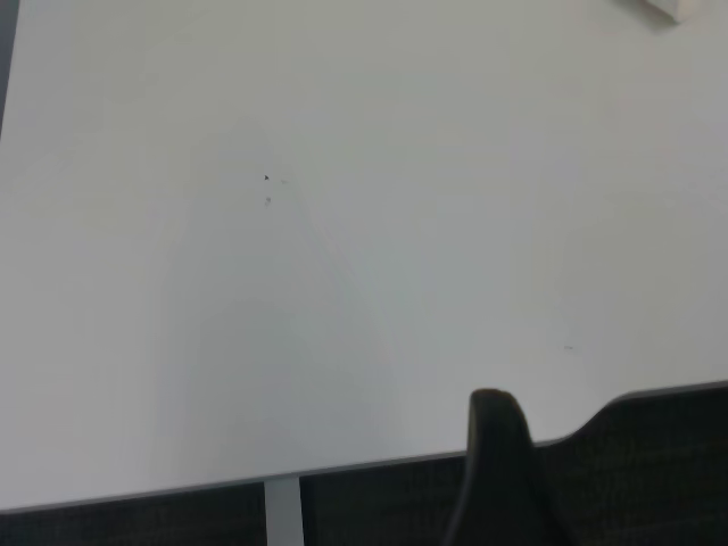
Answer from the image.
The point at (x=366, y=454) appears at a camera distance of 477 mm.
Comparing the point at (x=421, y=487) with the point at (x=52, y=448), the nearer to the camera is the point at (x=52, y=448).
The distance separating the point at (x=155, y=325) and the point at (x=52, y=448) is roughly 108 mm.
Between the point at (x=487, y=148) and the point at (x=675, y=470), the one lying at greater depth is the point at (x=675, y=470).
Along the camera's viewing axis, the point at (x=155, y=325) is 523 mm out.
